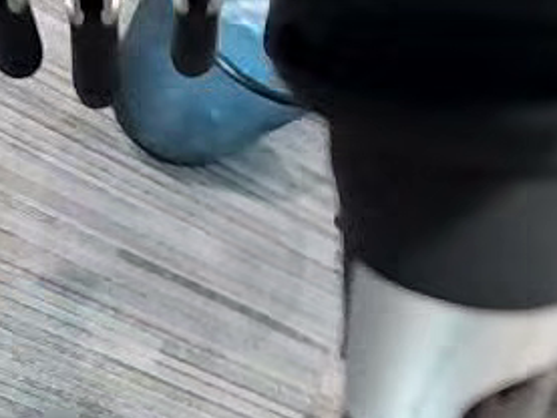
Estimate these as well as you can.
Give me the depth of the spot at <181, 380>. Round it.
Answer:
Roughly 62 cm.
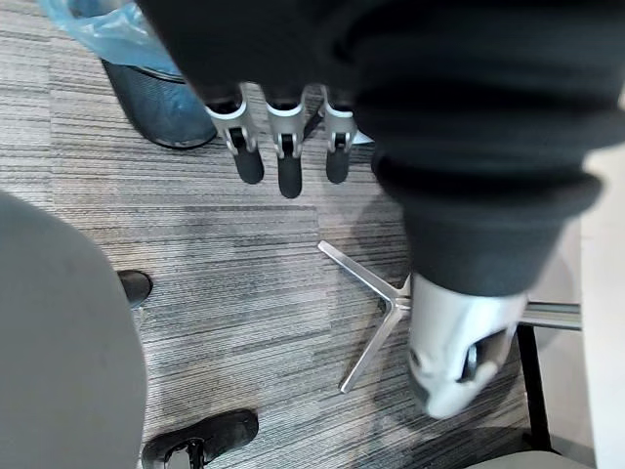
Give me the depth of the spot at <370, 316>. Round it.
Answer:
Roughly 70 cm.
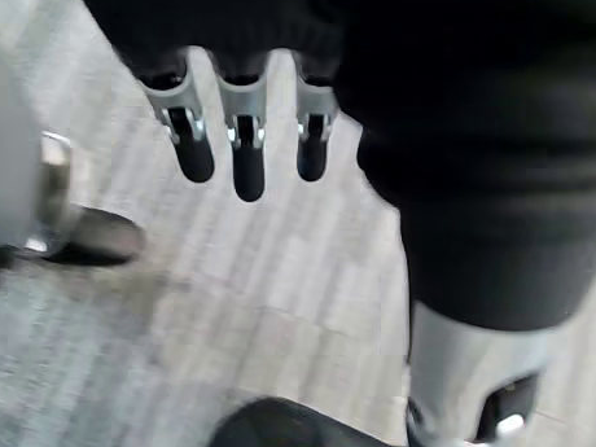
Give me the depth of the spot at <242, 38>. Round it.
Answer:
Roughly 7 cm.
